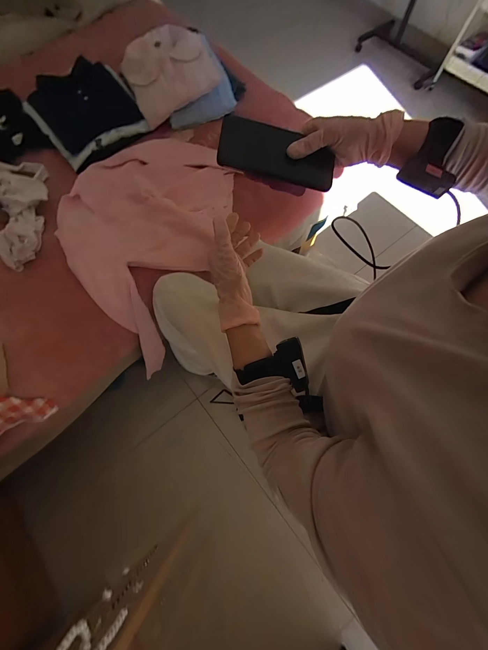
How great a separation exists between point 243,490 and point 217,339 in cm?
56.0

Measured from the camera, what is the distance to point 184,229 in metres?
0.676

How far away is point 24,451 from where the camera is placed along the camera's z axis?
0.672 m

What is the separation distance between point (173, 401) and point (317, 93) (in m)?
1.791

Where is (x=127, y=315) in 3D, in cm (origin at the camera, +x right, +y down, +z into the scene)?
(-28.2, -2.2, 67.8)

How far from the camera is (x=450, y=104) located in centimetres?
152.2

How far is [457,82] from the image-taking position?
1465 mm

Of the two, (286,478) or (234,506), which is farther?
(234,506)

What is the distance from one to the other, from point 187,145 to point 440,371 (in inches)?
34.39

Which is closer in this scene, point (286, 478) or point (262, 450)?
point (286, 478)

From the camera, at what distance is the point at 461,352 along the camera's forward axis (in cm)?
15.2

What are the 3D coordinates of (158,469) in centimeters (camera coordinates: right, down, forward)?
(-27.0, 45.5, 88.3)

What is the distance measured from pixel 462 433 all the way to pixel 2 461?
883 millimetres

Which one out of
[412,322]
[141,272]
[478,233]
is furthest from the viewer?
[141,272]

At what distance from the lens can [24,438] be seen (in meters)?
0.659

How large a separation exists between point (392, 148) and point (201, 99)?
2.105 feet

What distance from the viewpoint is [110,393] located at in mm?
915

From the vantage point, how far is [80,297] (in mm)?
638

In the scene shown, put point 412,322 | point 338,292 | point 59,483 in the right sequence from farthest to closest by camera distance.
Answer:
point 59,483 → point 338,292 → point 412,322

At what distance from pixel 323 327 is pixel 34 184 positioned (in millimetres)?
776

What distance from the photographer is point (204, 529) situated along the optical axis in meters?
0.772

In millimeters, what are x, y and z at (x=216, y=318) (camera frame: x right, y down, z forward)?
(-55, -12, 553)

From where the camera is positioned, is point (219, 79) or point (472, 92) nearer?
point (219, 79)
